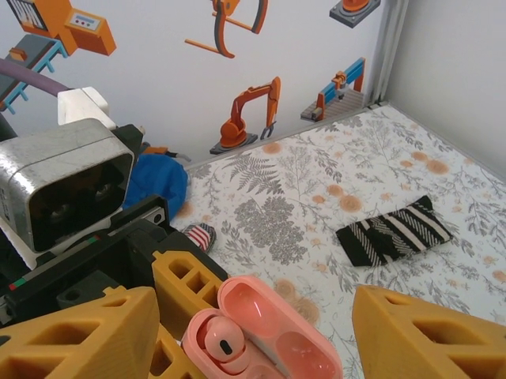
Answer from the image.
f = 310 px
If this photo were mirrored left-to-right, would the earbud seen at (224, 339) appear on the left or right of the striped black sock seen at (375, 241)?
right
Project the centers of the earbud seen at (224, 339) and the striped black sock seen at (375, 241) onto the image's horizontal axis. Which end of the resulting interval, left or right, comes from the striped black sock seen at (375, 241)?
right
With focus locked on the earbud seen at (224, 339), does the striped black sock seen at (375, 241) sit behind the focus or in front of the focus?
behind the focus
